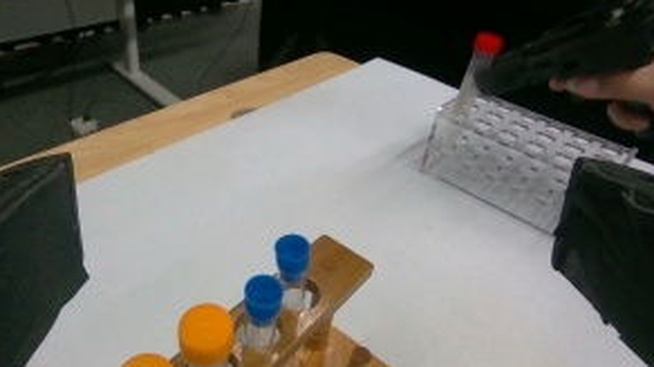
hey which is further back, the red cap near column 487, row 45 or the blue cap near column 263, row 287
Answer:
The more distant is the red cap.
Compute the norm of the vector from the blue cap near column 263, row 287 to the red cap near column 487, row 45. Measure in cm.
Answer:
Just about 31.3 centimetres.
Quick check: width of the blue cap near column 263, row 287, in cm?
Answer:
roughly 1.5 centimetres
